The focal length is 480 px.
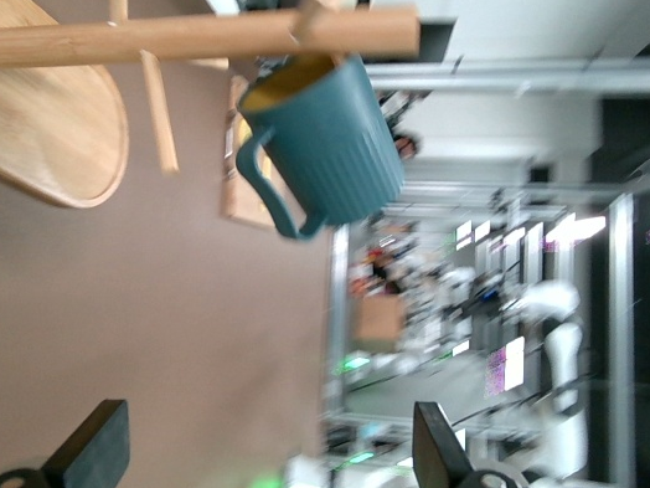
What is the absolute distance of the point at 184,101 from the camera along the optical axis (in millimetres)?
628

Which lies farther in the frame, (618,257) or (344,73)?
(618,257)

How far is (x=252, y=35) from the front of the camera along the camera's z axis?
0.847 feet

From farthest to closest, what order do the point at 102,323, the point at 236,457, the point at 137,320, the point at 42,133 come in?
the point at 236,457, the point at 137,320, the point at 102,323, the point at 42,133

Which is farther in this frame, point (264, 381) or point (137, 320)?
point (264, 381)

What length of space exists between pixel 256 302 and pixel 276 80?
73.7 cm

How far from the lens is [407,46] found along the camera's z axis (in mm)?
252

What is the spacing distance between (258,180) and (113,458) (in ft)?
0.585

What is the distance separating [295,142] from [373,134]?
1.95 inches

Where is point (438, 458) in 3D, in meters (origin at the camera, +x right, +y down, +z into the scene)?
(0.028, 0.054, 0.124)

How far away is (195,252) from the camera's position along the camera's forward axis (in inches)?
26.99

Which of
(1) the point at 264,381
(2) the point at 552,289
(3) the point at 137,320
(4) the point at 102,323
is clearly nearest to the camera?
(4) the point at 102,323

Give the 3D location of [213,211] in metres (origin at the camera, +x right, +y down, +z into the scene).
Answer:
(-0.175, -0.051, 0.750)

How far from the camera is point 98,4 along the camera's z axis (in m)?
0.437

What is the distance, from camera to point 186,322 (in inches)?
26.25

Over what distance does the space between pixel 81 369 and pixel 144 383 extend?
126 millimetres

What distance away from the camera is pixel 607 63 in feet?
2.705

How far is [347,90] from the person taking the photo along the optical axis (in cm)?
27.1

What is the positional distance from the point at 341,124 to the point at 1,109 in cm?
24.2

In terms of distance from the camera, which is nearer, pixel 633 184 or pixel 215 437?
pixel 215 437

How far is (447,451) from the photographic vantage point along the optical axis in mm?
122

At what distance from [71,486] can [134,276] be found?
44.0 cm

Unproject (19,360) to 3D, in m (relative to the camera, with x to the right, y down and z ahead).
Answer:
(-0.237, 0.090, 0.362)
